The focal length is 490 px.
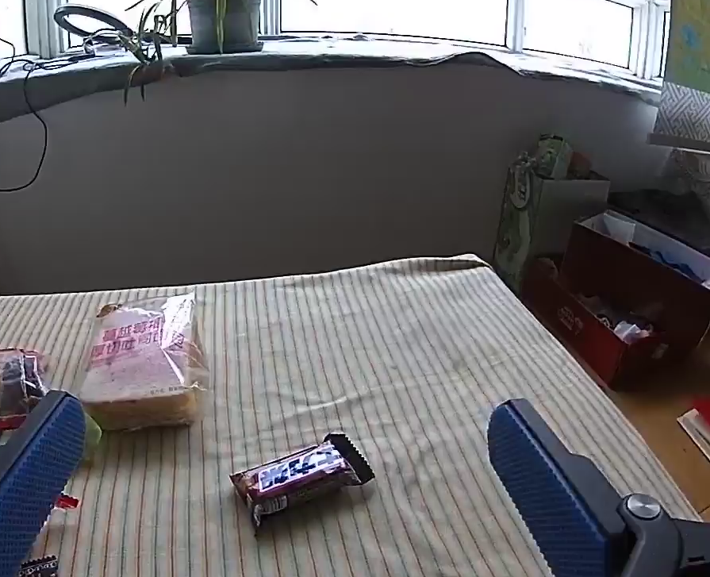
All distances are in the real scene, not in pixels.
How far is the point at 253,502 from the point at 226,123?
658mm

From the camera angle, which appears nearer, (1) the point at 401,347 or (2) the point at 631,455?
(2) the point at 631,455

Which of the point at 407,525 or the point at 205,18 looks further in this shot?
the point at 205,18

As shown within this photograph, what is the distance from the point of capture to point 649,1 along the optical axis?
61.03 inches

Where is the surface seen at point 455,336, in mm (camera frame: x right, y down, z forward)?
(86, 41, 411)

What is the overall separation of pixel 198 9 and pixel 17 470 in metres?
0.790

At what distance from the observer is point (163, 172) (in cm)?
75.8

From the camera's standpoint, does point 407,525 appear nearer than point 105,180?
Yes

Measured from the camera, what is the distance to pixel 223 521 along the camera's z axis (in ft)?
0.810

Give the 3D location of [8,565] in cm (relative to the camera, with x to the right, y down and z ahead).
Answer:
(-5.8, 5.1, 5.9)

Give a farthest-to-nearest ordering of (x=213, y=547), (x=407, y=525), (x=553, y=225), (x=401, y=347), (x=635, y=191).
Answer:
(x=635, y=191)
(x=553, y=225)
(x=401, y=347)
(x=407, y=525)
(x=213, y=547)

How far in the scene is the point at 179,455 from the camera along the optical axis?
28.6cm

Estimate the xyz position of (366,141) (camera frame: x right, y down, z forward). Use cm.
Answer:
(2.5, -25.7, 83.4)

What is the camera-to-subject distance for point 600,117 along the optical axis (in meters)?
0.934

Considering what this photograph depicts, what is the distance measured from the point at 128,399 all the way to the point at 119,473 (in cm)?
4.9

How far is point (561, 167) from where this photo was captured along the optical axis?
0.874m

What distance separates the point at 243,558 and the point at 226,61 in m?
0.713

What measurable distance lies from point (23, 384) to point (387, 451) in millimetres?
257

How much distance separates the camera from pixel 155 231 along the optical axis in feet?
2.637

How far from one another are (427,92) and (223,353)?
64.0 cm

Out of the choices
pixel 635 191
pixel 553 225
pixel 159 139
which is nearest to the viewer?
pixel 159 139

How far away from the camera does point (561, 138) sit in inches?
34.67

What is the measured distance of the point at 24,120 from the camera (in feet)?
2.130
